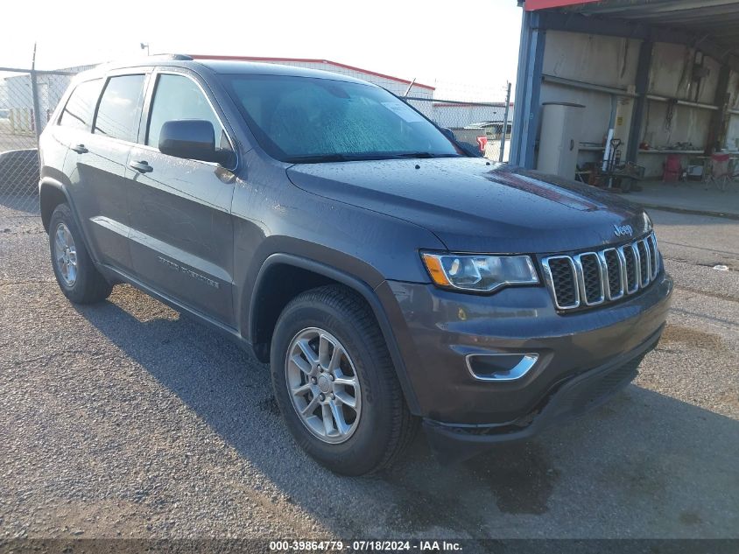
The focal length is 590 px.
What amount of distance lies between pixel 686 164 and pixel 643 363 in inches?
754

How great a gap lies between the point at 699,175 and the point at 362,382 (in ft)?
67.5

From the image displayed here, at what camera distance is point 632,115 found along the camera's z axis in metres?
17.8

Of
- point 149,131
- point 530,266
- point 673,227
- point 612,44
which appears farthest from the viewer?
point 612,44

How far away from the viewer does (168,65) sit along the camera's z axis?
3683 millimetres

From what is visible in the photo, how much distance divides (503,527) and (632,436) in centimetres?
111

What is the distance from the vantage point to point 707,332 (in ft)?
15.2

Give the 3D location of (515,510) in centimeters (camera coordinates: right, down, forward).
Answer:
(63, 100, 253)

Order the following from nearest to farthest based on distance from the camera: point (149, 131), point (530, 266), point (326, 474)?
point (530, 266)
point (326, 474)
point (149, 131)

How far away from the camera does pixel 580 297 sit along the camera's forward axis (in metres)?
2.33

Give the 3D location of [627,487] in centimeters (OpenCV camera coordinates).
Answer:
(119, 97, 271)

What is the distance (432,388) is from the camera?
224 cm

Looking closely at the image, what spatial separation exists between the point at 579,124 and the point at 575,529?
13.3 metres

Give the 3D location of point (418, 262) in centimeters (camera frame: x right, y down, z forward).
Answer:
(19, -5, 223)

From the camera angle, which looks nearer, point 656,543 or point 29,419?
point 656,543

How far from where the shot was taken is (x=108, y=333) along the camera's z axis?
14.3ft

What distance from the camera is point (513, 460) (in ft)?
9.44

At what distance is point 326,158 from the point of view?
3078mm

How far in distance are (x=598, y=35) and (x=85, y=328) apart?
15151 millimetres

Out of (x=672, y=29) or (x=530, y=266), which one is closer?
(x=530, y=266)

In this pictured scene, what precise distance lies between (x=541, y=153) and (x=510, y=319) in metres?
13.1

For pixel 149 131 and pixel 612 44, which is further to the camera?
pixel 612 44

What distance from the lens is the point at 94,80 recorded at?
4.60m
